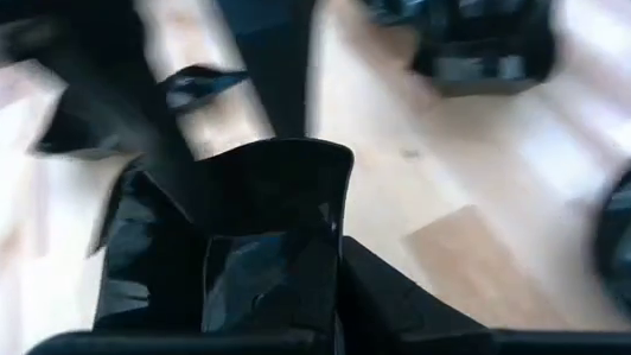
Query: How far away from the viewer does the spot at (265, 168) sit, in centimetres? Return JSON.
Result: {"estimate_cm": 12}
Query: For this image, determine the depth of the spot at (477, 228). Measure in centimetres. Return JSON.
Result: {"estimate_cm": 22}
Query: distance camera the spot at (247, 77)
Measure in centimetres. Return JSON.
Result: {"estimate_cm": 14}
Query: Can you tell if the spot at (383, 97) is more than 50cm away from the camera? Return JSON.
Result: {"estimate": false}
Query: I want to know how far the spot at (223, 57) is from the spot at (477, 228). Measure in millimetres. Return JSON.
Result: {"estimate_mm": 264}
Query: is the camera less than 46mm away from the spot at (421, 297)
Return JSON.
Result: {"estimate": false}
